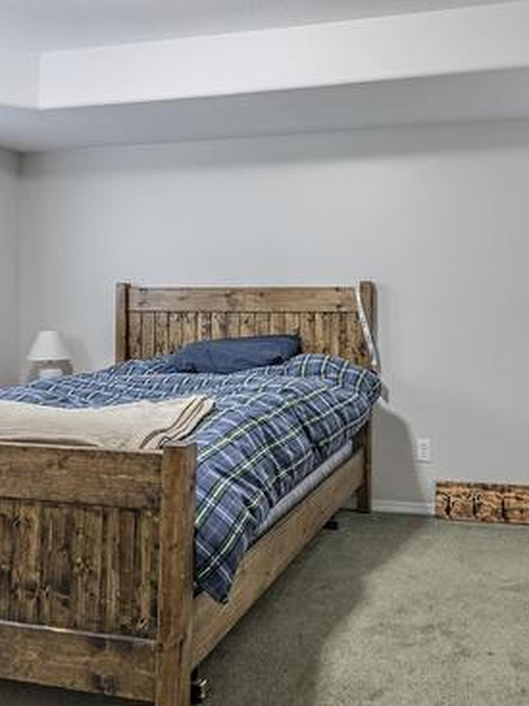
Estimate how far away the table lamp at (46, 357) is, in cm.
409.0
